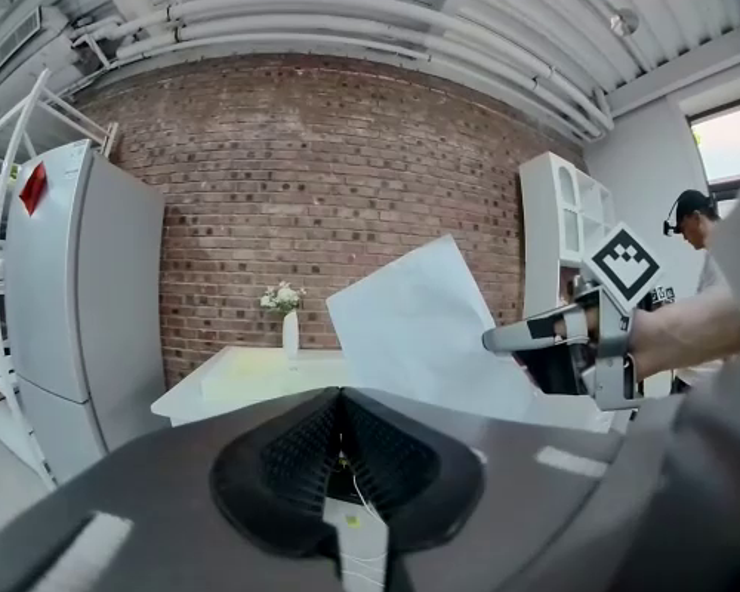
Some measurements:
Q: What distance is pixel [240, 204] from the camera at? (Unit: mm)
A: 957
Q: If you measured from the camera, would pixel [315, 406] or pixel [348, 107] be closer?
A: pixel [315, 406]
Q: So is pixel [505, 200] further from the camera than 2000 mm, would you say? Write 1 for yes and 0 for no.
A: 0
